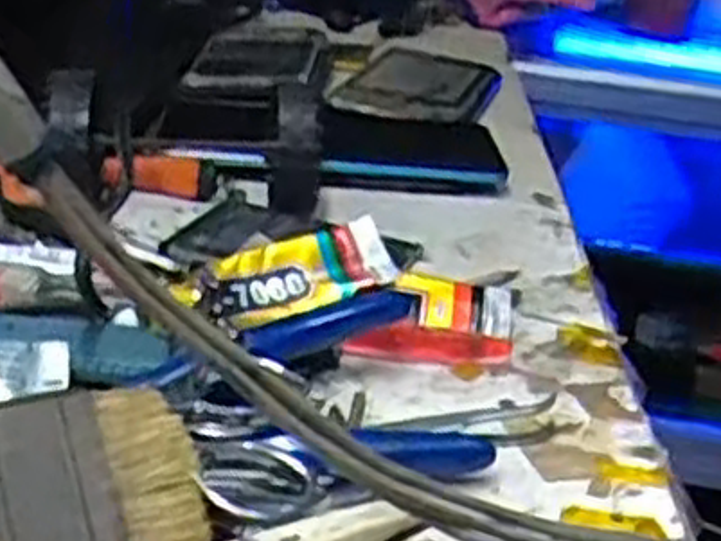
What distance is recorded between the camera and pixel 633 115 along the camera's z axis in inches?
39.63

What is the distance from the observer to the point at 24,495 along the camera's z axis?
0.259m

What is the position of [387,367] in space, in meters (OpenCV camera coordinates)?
(0.009, 0.031, 0.382)

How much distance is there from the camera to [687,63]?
47.94 inches

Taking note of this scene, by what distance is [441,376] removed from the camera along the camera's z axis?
0.380 m

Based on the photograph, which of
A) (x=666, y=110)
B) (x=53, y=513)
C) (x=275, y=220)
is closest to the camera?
(x=53, y=513)

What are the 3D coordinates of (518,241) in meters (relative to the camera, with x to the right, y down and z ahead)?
(0.067, -0.012, 0.502)

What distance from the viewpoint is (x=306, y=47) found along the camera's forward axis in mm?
735

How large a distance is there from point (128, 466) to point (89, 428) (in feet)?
0.042

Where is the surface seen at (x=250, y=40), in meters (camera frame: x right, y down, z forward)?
(-0.067, -0.142, 0.743)

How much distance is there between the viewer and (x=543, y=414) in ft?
1.157

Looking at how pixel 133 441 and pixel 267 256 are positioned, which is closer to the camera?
pixel 133 441

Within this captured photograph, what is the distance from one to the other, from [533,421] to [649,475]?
0.038 m

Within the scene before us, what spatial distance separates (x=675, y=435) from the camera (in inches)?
43.91

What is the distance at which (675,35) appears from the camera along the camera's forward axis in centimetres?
118.7

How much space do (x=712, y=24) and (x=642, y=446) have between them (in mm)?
932

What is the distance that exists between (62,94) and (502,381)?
0.214m

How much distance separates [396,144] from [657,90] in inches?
16.38

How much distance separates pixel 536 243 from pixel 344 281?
13.3 cm

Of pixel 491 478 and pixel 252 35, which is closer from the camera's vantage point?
pixel 491 478

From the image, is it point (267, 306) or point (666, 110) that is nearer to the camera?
point (267, 306)

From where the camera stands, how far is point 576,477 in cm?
32.8

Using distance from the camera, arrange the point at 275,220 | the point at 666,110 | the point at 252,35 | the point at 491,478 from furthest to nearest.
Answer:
the point at 666,110, the point at 252,35, the point at 275,220, the point at 491,478
